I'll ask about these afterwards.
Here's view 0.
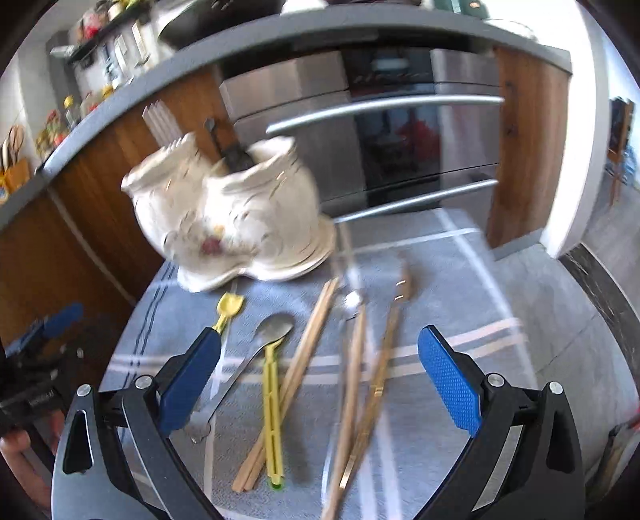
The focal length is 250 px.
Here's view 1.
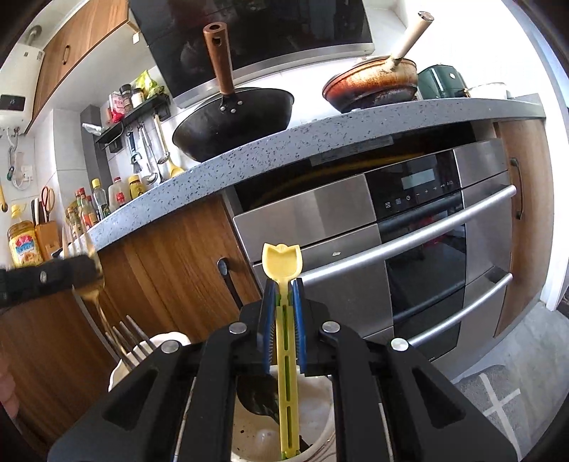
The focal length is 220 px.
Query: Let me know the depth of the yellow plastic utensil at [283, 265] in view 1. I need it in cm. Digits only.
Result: 13.5
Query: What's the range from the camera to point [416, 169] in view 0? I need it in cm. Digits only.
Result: 47.4
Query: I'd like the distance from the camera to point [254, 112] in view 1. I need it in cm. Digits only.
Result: 43.2
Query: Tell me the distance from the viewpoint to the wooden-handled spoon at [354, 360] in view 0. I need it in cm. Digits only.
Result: 16.7
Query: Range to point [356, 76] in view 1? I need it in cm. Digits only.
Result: 42.0
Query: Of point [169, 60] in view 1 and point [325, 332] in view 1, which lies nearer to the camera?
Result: point [325, 332] in view 1
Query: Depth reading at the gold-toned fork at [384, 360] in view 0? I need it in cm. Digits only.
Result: 16.0
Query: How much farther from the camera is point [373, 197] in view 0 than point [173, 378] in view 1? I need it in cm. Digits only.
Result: 44.9
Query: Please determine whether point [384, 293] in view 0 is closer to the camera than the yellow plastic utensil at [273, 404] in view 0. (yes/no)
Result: no
